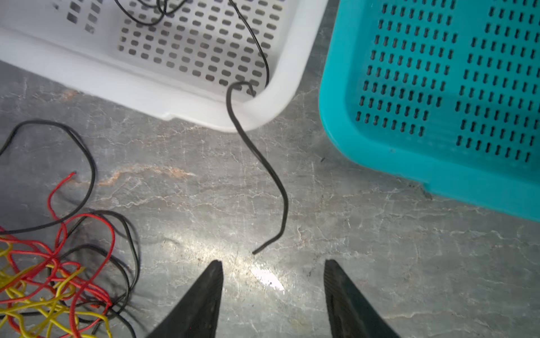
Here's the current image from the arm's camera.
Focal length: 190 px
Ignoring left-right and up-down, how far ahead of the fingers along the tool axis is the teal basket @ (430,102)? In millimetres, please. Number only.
129

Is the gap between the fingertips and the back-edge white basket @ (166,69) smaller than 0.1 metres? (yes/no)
no

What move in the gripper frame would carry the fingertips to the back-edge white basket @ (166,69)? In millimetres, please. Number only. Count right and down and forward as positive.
-114, -79, 166

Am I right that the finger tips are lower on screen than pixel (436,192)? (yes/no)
yes

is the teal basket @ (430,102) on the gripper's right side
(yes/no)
yes

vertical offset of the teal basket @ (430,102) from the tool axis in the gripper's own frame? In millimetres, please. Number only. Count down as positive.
-53

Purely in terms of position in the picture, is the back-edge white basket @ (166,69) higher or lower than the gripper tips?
higher

